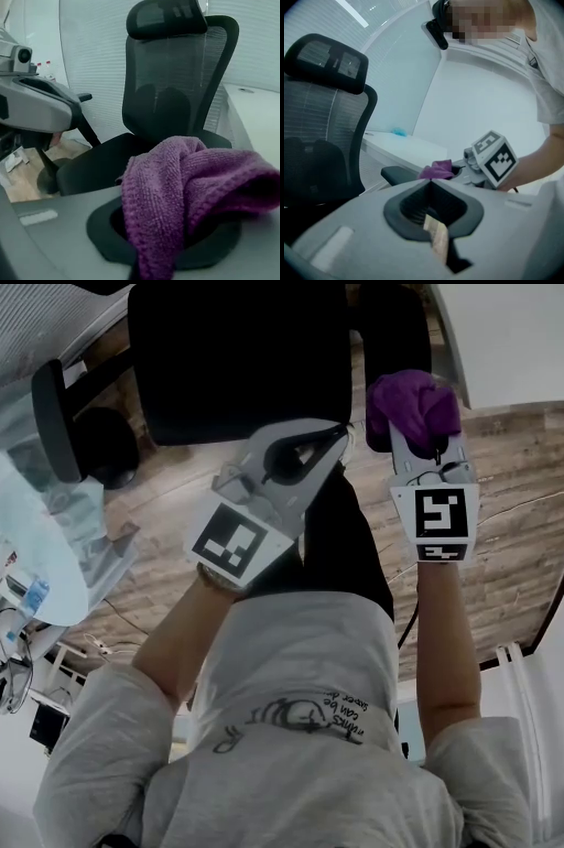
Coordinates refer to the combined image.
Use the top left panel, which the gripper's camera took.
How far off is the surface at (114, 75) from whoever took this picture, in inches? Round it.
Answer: 29 in.
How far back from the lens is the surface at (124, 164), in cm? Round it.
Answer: 55 cm.
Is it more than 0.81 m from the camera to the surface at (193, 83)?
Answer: Nope.
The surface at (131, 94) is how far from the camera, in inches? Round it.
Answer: 23 in.
